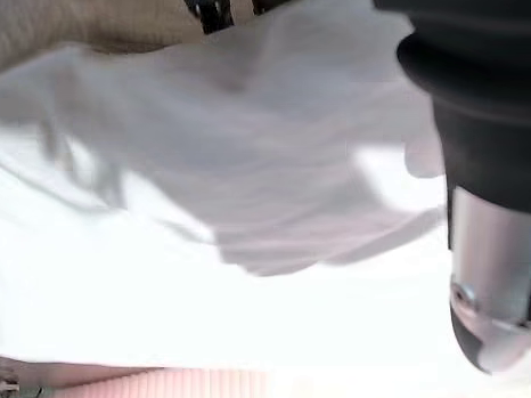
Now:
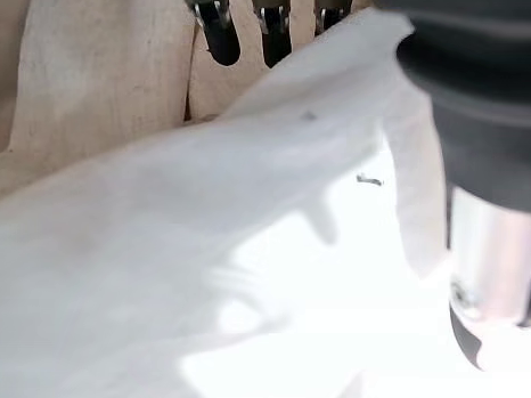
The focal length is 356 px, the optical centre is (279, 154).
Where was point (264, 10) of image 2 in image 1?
on the gripper
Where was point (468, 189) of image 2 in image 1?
on the gripper
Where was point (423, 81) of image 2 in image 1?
on the gripper
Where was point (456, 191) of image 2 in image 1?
on the gripper
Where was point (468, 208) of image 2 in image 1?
on the gripper
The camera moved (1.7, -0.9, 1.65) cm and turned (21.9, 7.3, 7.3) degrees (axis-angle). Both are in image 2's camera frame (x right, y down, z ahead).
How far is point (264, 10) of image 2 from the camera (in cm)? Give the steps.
Same point in image 1: it moves with the camera, so can't triangulate
Estimated depth ≈ 16.5 cm
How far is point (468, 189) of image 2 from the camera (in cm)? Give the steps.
Same point in image 1: it moves with the camera, so can't triangulate
Estimated depth ≈ 11.6 cm
